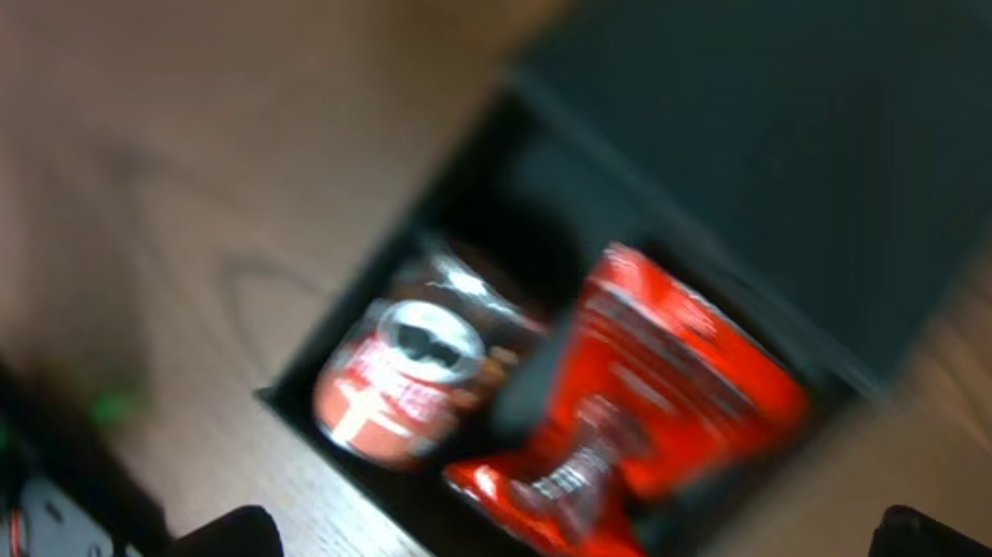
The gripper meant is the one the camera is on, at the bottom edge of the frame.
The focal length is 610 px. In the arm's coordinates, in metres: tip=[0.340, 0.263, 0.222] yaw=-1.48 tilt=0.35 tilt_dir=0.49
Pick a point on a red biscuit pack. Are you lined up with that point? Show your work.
Red biscuit pack: pixel (675, 399)
Going straight down, the gripper lands at: (631, 361)
Offset right in the picture ≈ 0.022 m
Offset up in the picture ≈ -0.017 m
Picture right, in the arm's axes = (cos(yaw), sin(yaw)) = (cos(-1.48), sin(-1.48)) = (0.091, -0.996)
Picture up, in the arm's axes = (-sin(yaw), cos(yaw)) = (0.996, 0.091)
Move = offset right × picture right + offset up × picture up = 0.022 × (0.091, -0.996) + (-0.017) × (0.996, 0.091) = (-0.015, -0.023) m
Target = tip + move = (0.340, 0.263) + (-0.015, -0.023) = (0.325, 0.240) m
Distance to move = √((-0.015)² + (-0.023)²) = 0.027 m
Lined up (within 0.02 m)? 0.027 ≥ 0.02, so no
